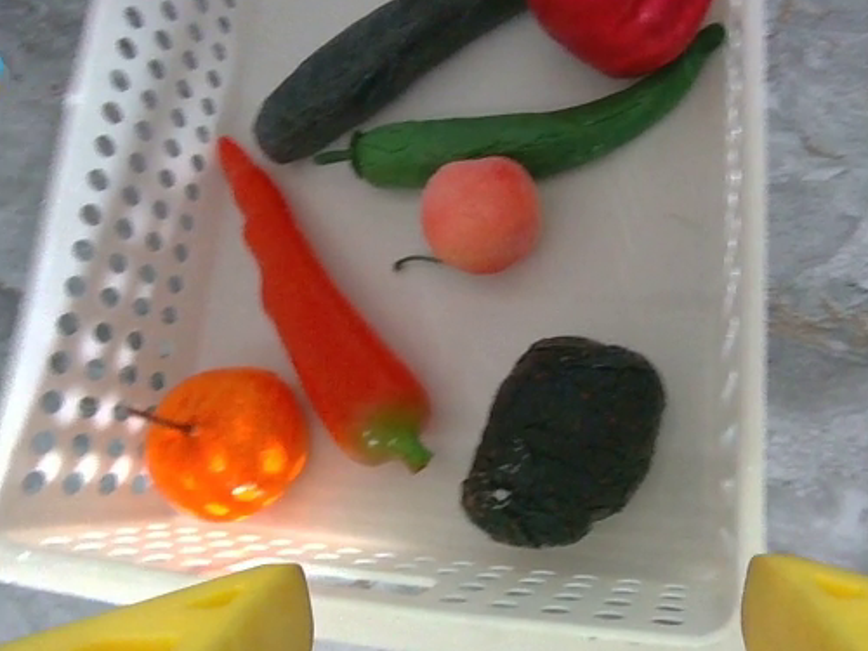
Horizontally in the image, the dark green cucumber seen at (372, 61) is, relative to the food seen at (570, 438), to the left.
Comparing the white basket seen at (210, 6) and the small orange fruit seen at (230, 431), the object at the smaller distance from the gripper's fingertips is the small orange fruit.
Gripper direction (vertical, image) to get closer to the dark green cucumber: up.
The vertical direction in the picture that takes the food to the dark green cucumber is up.
